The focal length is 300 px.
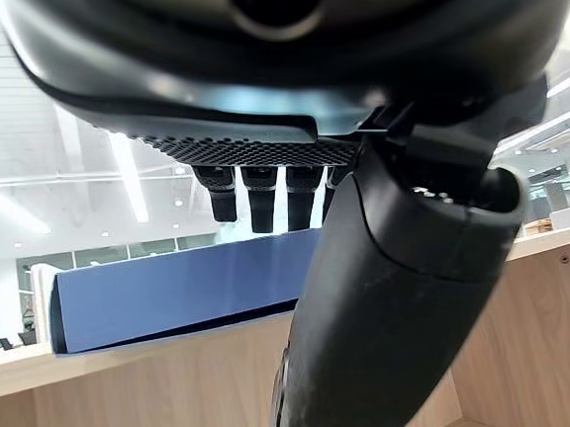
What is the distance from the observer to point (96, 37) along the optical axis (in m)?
0.04

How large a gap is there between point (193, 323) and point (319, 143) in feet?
0.36

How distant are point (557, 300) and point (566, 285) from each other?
0.03 meters

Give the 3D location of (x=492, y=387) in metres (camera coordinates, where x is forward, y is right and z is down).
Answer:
(0.453, 0.323, 0.272)

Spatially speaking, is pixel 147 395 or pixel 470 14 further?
pixel 147 395

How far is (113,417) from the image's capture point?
321 millimetres

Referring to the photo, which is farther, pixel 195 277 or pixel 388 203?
pixel 195 277

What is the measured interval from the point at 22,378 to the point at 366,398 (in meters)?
0.16

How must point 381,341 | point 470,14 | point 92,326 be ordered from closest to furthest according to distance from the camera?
1. point 470,14
2. point 381,341
3. point 92,326

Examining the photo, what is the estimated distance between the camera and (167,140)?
73 millimetres

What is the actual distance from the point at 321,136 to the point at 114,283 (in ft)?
0.41

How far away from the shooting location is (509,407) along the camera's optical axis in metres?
0.43

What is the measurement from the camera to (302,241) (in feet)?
0.53

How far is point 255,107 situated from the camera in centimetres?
5.7

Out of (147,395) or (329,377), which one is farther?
(147,395)

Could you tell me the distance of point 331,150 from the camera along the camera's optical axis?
7.9 centimetres

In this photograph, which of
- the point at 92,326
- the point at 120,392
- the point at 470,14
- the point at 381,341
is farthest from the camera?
the point at 120,392

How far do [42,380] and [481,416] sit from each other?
0.59 meters

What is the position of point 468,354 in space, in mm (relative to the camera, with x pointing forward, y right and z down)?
(490, 306, 236)

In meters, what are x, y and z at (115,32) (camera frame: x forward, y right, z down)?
(0.045, -0.025, -0.026)

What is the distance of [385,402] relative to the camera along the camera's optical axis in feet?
0.24

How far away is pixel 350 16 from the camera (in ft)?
0.14
